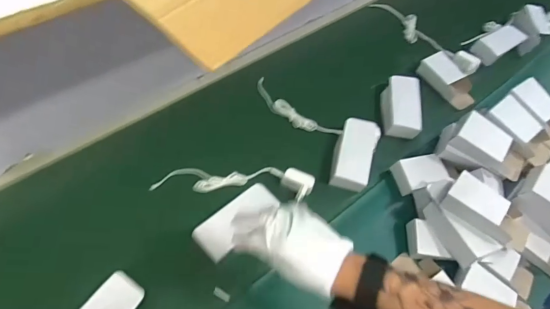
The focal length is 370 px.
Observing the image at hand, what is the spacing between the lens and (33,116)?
67.4cm

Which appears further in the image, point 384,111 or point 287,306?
point 384,111

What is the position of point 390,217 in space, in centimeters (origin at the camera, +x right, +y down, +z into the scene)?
(22.8, 12.4, 72.5)

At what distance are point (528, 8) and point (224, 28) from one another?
1109 mm

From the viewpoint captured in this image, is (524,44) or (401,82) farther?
(524,44)

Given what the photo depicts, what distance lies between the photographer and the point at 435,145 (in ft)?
2.608

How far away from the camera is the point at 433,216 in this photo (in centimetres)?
66.2

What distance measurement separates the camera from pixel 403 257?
0.671 meters

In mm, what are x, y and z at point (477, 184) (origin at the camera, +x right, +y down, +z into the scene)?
(374, 55, 679)

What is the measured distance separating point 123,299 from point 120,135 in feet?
1.151

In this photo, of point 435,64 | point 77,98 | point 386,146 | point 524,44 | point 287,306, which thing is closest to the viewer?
point 287,306

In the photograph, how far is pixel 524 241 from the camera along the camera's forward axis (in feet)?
2.069

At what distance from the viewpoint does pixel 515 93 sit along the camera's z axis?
735mm

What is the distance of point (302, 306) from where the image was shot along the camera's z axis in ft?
2.088

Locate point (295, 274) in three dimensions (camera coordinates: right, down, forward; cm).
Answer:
(2.2, 12.8, 39.8)

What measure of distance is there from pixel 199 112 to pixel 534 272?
0.736 m

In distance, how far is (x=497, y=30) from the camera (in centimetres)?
100.3

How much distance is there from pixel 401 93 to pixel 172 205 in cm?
56.1

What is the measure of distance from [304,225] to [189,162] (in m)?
0.455

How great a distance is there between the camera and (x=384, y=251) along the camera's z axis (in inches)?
27.30

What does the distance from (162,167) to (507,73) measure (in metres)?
0.937

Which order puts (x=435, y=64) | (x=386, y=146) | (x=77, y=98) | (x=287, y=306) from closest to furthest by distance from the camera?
(x=287, y=306), (x=77, y=98), (x=386, y=146), (x=435, y=64)

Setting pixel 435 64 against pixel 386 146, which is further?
pixel 435 64
